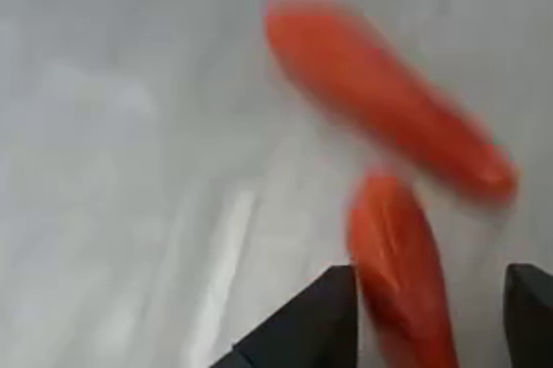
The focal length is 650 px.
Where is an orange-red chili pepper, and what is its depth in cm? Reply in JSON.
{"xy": [334, 55], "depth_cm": 13.3}
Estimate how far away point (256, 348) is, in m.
0.07
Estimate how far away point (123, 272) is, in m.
0.12
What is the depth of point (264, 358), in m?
0.07
